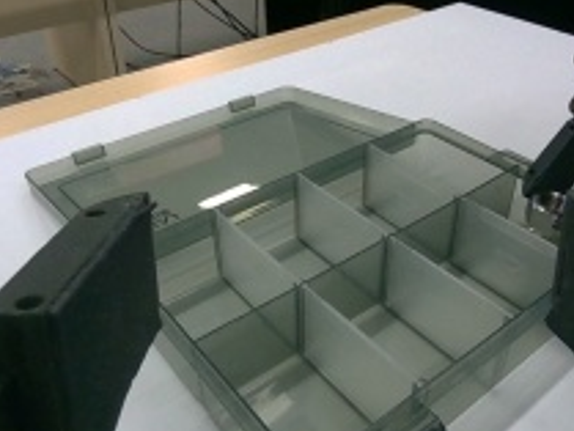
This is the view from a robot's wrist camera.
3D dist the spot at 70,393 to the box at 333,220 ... 219 mm
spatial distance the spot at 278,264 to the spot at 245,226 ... 57 mm
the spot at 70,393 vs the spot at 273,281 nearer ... the spot at 70,393
